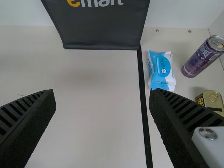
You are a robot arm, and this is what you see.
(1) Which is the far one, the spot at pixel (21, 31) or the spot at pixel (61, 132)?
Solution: spot at pixel (21, 31)
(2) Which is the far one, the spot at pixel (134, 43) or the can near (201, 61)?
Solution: spot at pixel (134, 43)
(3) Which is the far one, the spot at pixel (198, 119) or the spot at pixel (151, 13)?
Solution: spot at pixel (151, 13)
